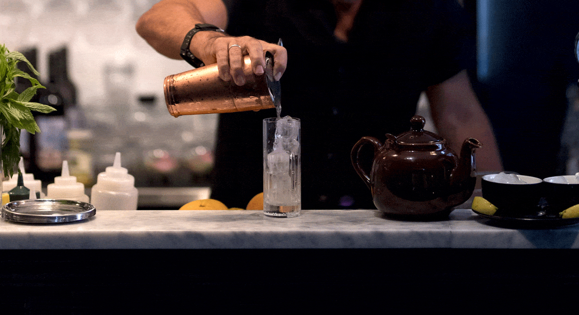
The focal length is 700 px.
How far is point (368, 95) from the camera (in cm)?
166.3
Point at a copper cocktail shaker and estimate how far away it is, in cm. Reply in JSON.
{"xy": [220, 90], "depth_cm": 109.2}
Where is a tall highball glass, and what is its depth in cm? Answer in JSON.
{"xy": [282, 167], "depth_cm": 109.3}
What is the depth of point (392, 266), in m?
1.009
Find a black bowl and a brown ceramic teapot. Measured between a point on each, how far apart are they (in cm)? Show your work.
Black bowl: pixel (513, 195), depth ≈ 102.1 cm
Brown ceramic teapot: pixel (417, 173), depth ≈ 103.3 cm
Offset across the image ≈ 14.1 cm
Depth offset = 103.3 − 102.1 = 1.2 cm
Total distance = √(offset across the image² + depth offset²) = √(14.1² + 1.2²) = 14.2 cm
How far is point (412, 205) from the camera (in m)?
1.047
